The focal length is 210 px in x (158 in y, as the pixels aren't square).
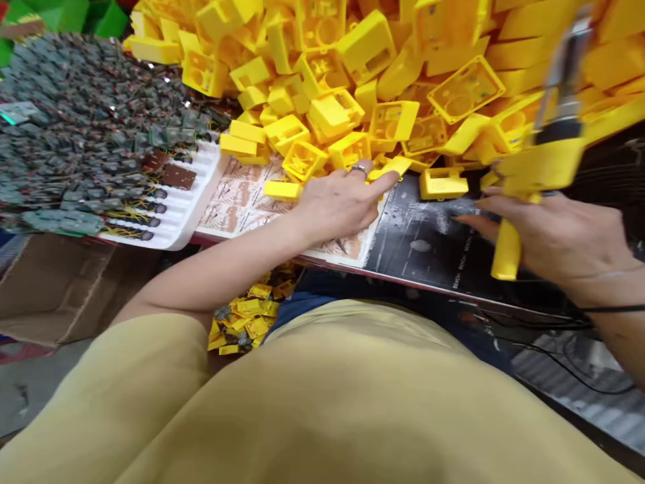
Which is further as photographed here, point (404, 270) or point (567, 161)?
point (404, 270)

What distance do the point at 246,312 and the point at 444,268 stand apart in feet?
1.27

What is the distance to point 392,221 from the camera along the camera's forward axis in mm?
275

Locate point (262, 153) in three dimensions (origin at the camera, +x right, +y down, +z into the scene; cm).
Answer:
(-8.5, -16.6, 29.7)

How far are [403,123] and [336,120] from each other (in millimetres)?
69

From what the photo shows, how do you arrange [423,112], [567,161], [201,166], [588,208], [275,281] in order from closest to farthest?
[567,161]
[588,208]
[423,112]
[201,166]
[275,281]

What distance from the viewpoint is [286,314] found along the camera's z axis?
42.0 cm

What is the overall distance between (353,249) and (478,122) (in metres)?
0.20

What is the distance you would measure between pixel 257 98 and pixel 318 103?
82 millimetres

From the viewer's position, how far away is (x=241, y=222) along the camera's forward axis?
0.971 ft

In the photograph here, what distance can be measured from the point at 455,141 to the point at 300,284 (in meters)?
0.39

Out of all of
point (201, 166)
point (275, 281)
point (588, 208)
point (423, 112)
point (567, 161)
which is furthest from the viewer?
point (275, 281)

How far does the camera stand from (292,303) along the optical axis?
413 mm

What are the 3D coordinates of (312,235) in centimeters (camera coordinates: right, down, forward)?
(-1.0, -0.8, 21.1)

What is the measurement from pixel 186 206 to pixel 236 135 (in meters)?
0.14

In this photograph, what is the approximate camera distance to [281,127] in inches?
9.89

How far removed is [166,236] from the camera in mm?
280

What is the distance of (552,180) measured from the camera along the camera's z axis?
5.56 inches

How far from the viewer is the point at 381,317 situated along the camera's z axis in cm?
31.5

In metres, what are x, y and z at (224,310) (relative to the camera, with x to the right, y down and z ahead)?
(-0.210, 0.194, 0.441)

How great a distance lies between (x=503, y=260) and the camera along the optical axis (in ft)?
0.64

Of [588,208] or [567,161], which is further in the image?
[588,208]

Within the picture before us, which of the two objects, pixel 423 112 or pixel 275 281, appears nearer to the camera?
pixel 423 112
